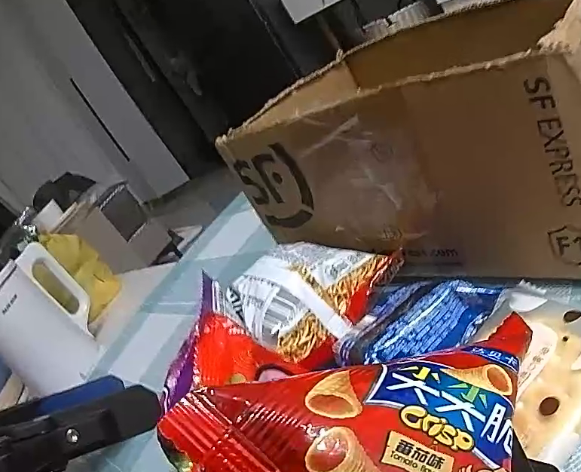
[request] please estimate depth for the spot at (431, 162)
[reply] 194 millimetres.
[request] Is the open cardboard box at (449, 166) nearer the camera than the pale pastry pack at (569, 370), or is it the reverse?
[reply] The pale pastry pack.
[request] So is the blue packet at (426, 317) further from the camera than 100 millimetres, would you say? Answer yes or no.
[reply] Yes.
